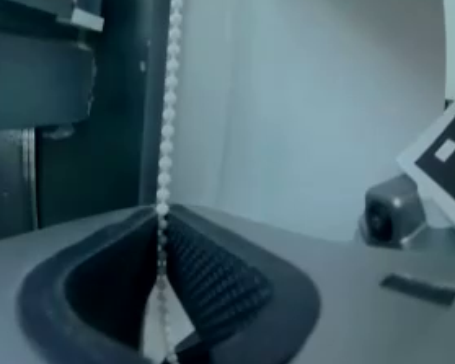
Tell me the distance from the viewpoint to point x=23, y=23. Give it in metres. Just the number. 0.090
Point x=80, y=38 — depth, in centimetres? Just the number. 14.7
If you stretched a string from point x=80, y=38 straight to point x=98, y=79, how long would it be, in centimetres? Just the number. 3.8
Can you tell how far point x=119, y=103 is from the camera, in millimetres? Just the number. 176
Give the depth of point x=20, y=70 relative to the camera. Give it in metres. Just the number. 0.104
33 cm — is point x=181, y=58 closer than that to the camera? Yes
